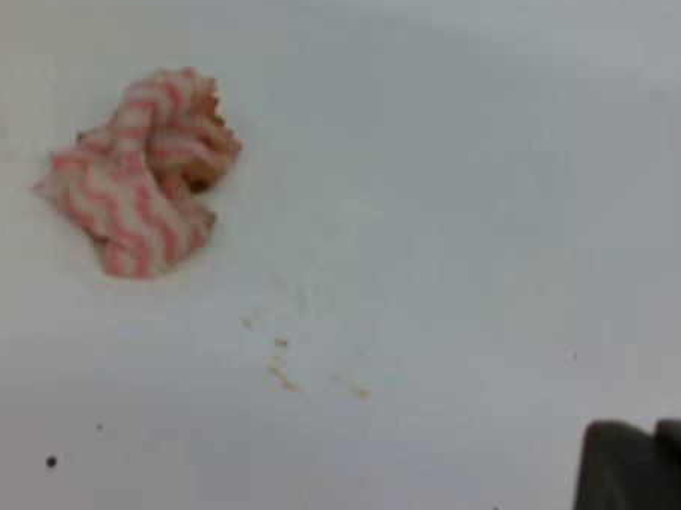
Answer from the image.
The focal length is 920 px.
Please work out how wide the rag is.
=> 6.8 cm
how far away is the rag from the camera in this shot
=> 38.4 cm
